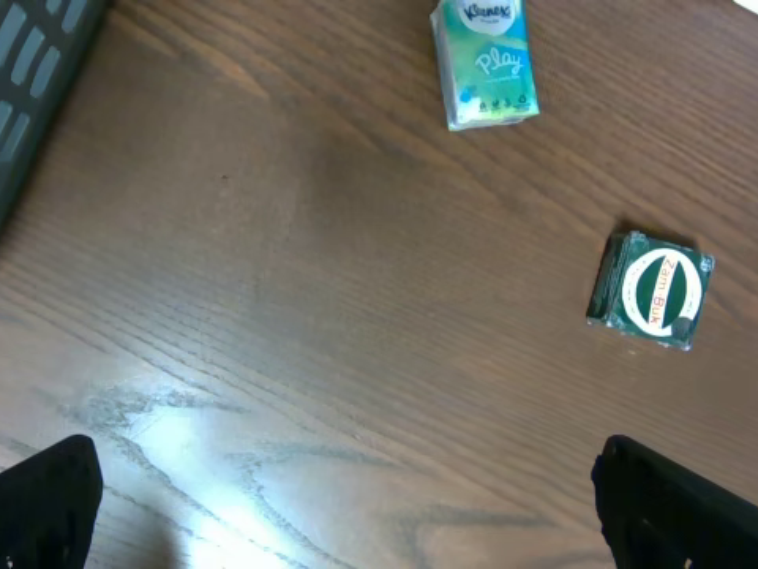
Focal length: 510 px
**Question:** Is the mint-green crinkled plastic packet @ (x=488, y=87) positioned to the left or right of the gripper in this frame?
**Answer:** right

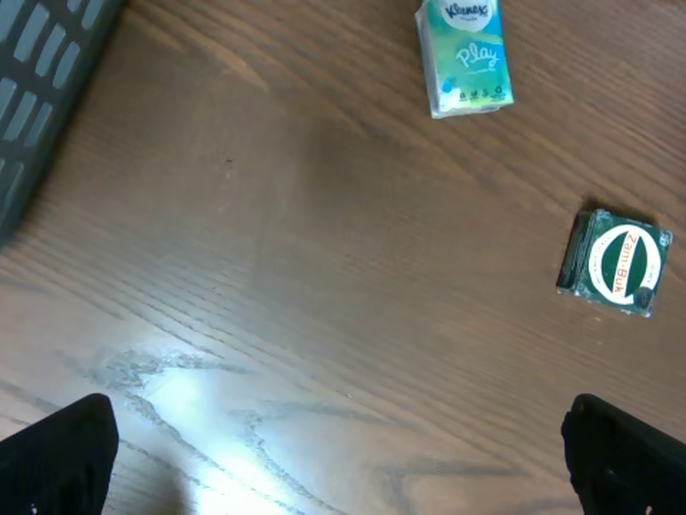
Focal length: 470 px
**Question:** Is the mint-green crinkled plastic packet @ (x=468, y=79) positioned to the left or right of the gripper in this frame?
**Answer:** right

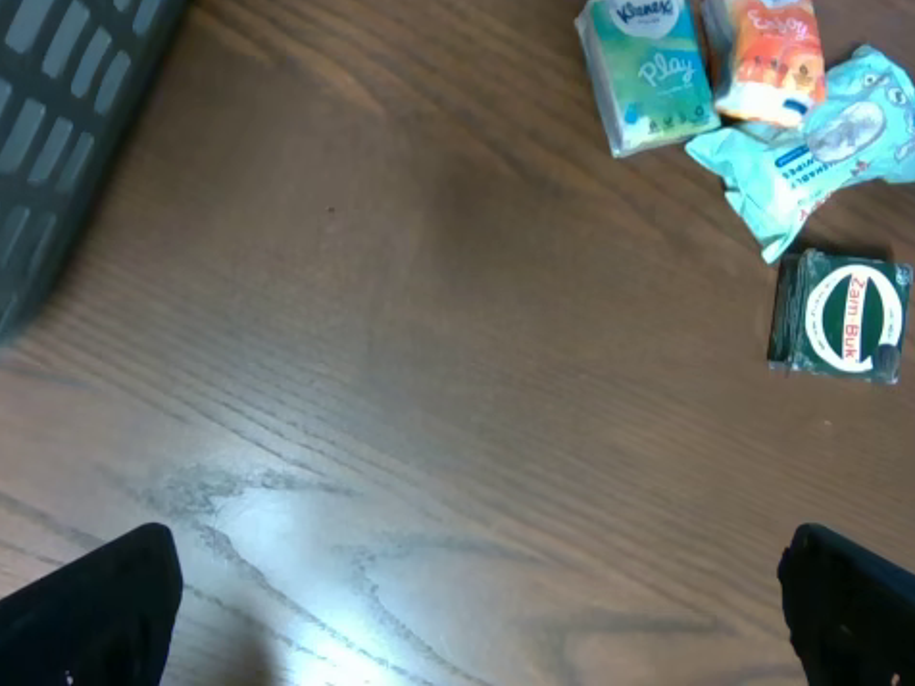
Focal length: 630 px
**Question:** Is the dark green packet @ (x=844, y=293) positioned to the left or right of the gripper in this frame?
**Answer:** right

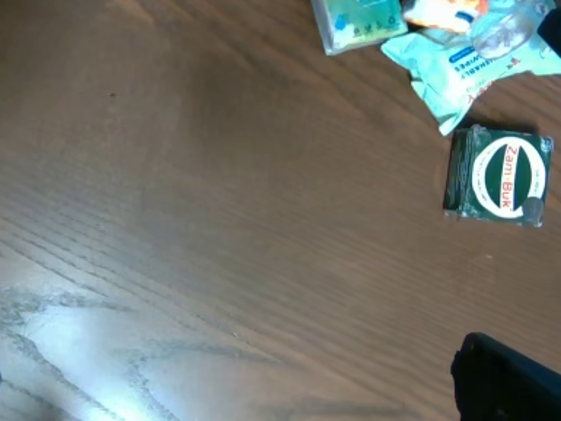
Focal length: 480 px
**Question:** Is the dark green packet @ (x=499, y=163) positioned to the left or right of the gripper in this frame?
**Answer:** right

